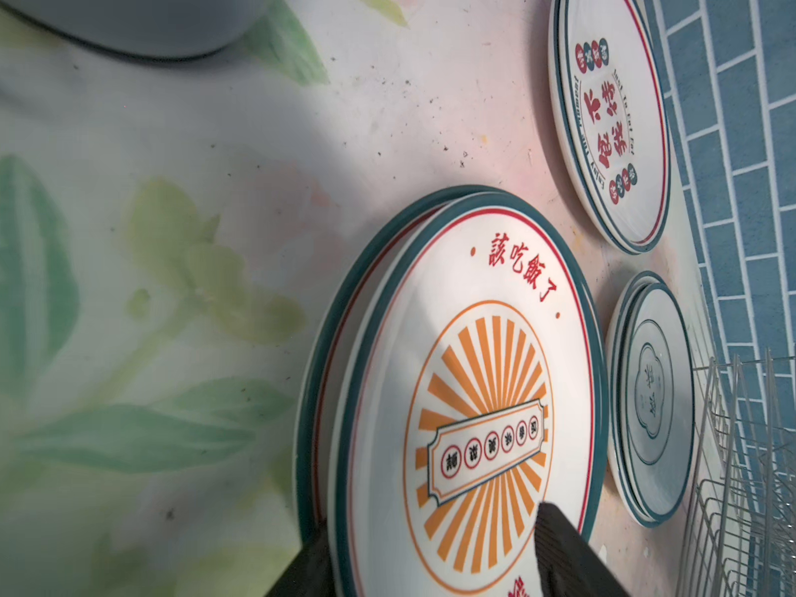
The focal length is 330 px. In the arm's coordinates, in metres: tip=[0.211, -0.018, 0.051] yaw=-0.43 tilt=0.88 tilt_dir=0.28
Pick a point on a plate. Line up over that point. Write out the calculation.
Plate: at (459, 442)
Going straight down, the gripper lands at: (386, 491)
Error right in the picture ≈ 0.038 m
Error up in the picture ≈ 0.008 m
Picture right, in the arm's axes = (cos(yaw), sin(yaw)) = (cos(-0.43), sin(-0.43)) = (0.909, -0.417)
Picture up, in the arm's axes = (-sin(yaw), cos(yaw)) = (0.417, 0.909)
Move = error right × picture right + error up × picture up = 0.038 × (0.909, -0.417) + 0.008 × (0.417, 0.909) = (0.038, -0.009) m
New position = tip + move = (0.211, -0.018) + (0.038, -0.009) = (0.249, -0.027) m
Length of the move = √(0.038² + (-0.009)²) = 0.039 m
Lined up to begin with (within 0.02 m)? 0.039 ≥ 0.02, so no
